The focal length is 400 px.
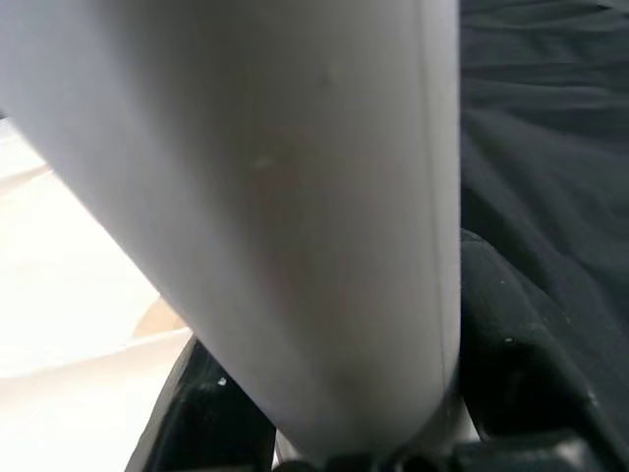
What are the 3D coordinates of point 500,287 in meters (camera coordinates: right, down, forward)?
(0.030, 0.009, 0.063)

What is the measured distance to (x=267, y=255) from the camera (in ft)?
0.186

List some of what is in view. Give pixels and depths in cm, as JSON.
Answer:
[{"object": "round white plastic table leg", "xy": [286, 197], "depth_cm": 5.1}]

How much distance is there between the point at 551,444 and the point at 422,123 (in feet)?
0.152

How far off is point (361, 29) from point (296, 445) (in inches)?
2.46

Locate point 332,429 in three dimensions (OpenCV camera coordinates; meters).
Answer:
(0.003, 0.030, 0.061)

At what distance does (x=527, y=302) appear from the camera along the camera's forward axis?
61 millimetres

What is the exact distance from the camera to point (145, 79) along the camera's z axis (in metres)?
0.043

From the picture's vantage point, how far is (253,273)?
5.9 centimetres

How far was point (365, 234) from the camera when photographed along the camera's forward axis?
0.184 feet

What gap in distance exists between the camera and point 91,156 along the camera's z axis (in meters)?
0.051

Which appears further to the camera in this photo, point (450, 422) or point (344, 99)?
point (450, 422)

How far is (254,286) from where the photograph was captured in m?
0.060

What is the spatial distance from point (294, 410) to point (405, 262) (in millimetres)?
28

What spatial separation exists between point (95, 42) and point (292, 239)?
32 millimetres

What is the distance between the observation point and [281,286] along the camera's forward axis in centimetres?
6.0

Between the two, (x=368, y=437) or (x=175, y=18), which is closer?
(x=175, y=18)
